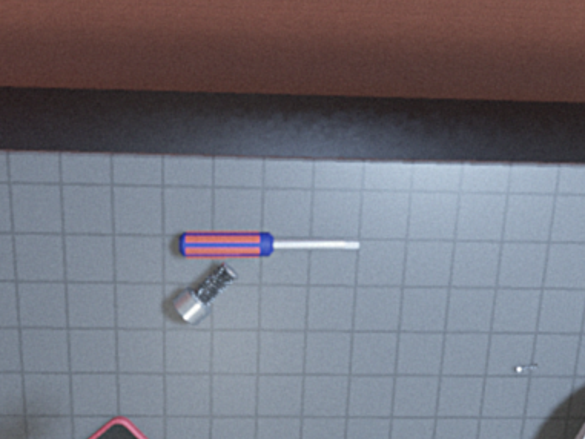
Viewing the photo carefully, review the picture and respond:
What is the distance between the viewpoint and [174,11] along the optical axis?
0.38 meters

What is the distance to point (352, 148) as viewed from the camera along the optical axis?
1.26 m

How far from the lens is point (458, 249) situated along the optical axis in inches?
16.97

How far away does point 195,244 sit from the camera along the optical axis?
39.3 cm

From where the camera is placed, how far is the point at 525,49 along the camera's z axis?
52.5 centimetres

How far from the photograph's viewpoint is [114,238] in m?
0.40

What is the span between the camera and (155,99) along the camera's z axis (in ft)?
3.94

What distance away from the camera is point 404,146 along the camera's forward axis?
127.0 cm
